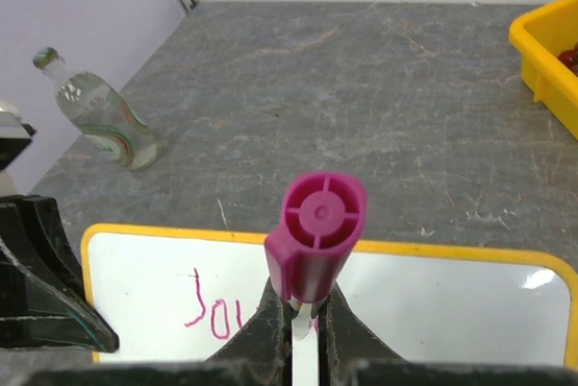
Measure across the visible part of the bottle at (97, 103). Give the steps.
Physical span ~ 6.4 cm
Edges: (76, 126), (113, 88)
Span in the image = sqrt((113 - 76)**2 + (126 - 88)**2) = 53 px
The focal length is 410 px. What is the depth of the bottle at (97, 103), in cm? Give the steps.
Depth = focal length * physical span / span in the image = 410 * 6.4 / 53 = 49.5 cm
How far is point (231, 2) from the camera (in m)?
0.724
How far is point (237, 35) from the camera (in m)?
0.657
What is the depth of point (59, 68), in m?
0.450
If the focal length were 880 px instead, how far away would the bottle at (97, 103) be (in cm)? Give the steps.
Depth = focal length * physical span / span in the image = 880 * 6.4 / 53 = 106.3 cm
